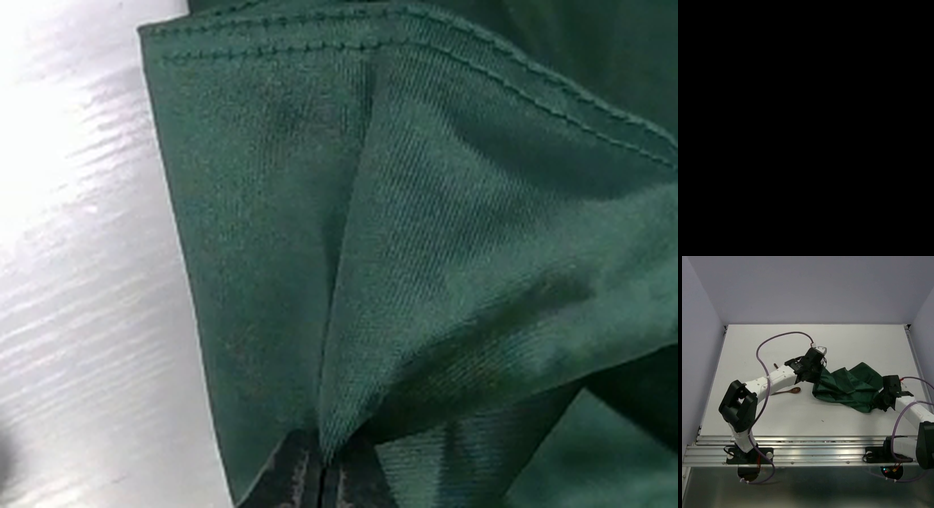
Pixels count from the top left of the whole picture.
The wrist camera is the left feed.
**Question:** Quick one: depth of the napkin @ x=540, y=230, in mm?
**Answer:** Maybe 165 mm.

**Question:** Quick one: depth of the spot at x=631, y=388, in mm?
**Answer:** Maybe 239 mm.

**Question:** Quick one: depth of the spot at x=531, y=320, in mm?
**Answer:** Maybe 164 mm.

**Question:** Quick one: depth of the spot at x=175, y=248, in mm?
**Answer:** Maybe 228 mm.

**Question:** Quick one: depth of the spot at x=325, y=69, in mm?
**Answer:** Maybe 195 mm.

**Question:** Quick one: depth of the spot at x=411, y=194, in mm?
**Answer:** Maybe 164 mm.

